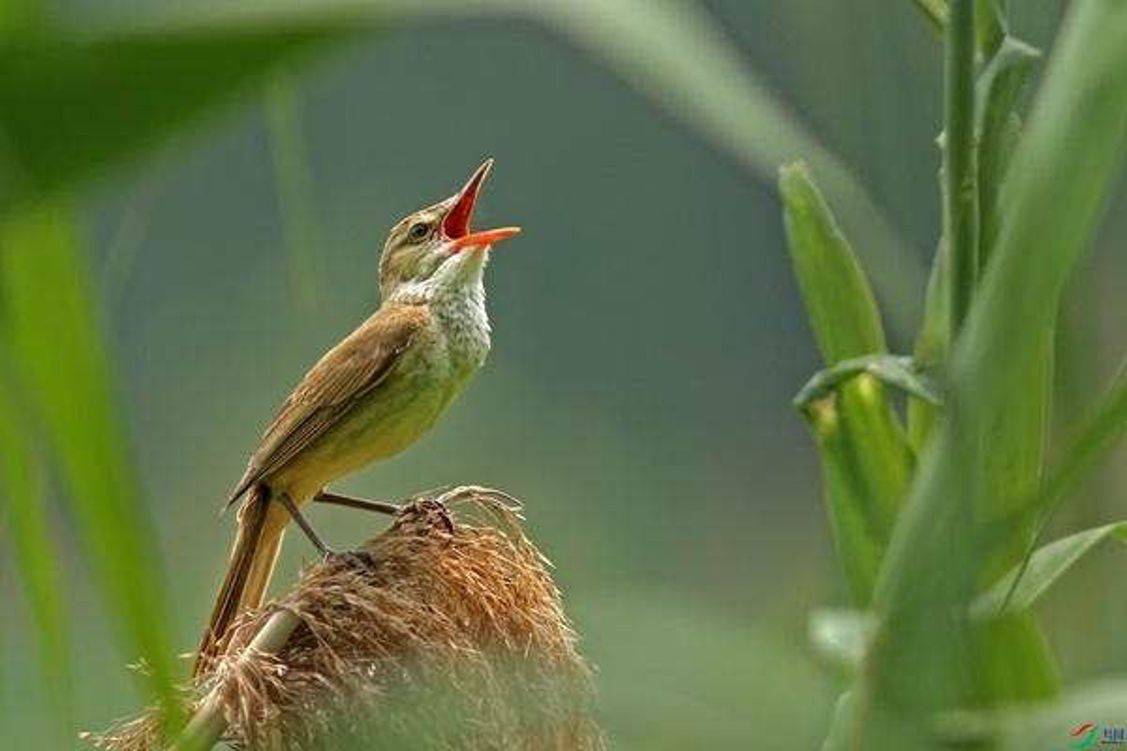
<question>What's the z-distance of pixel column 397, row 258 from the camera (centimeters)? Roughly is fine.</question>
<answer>About 91 centimeters</answer>
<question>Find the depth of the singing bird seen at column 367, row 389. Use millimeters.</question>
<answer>About 822 millimeters</answer>
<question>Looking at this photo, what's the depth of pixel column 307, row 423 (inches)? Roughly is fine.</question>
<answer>About 31 inches</answer>
